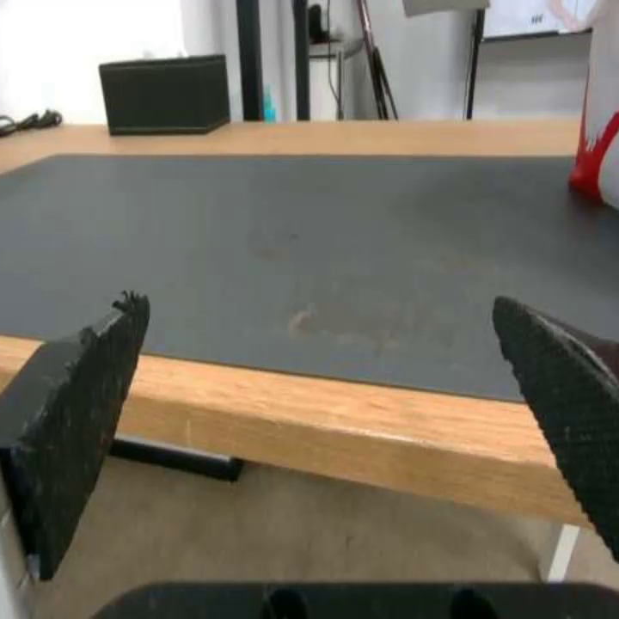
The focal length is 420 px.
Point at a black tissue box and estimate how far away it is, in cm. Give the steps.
Location: (173, 95)
Opposite edges: (104, 101), (227, 93)
Size in the image = √((227 - 104)² + (101 - 93)²) = 123 px
Physical size ≈ 22.2 cm
Distance from the camera = focal length · physical size / size in the image = 420 · 22.2 / 123 = 75.8 cm
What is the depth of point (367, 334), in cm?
26.5
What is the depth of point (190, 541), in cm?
110.6
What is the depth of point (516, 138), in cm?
61.5
